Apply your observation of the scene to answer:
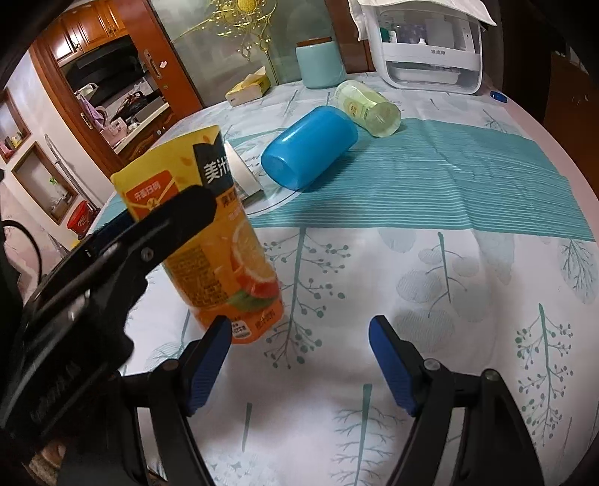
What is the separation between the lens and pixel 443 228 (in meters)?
0.18

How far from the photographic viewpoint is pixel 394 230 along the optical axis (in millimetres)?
188

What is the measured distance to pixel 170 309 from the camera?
0.673 ft

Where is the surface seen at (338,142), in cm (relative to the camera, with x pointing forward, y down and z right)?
(22.5, -12.5, 4.2)

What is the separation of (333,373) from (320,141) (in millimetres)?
213

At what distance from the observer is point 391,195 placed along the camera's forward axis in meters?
0.21

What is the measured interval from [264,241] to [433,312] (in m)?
0.16

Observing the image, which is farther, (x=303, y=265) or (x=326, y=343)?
(x=303, y=265)

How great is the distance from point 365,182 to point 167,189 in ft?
0.66

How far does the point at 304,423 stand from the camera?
0.12 metres

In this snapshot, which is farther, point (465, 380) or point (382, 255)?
point (382, 255)

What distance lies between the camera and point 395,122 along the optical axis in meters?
0.25

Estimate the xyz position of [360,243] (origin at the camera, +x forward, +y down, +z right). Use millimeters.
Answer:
(191, -12, 51)

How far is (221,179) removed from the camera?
98 mm

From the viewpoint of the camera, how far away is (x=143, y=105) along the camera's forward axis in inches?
45.58

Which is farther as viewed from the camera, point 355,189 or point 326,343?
point 355,189

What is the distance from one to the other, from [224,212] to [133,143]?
1.64 metres
